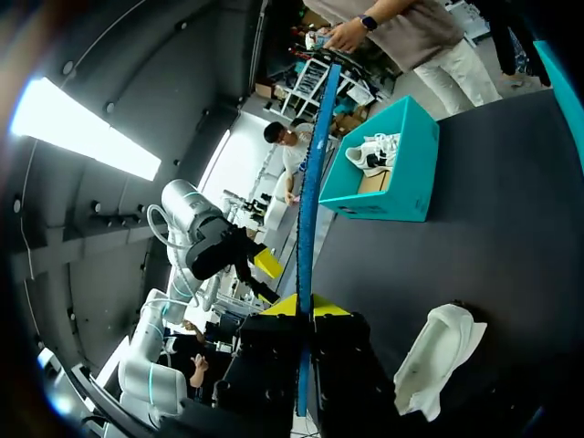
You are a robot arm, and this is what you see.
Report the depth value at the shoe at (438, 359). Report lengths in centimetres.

Estimated at 16.7 centimetres.

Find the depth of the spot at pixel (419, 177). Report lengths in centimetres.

Approximately 36.7 centimetres.

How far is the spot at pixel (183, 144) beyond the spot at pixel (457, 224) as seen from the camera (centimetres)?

340.1 centimetres more distance.

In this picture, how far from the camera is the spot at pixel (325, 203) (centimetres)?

63.2 centimetres from the camera.

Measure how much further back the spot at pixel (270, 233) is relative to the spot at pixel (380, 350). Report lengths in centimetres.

The gap is 195.2 centimetres.

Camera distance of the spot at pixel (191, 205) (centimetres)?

Roughly 34.2 centimetres from the viewpoint.

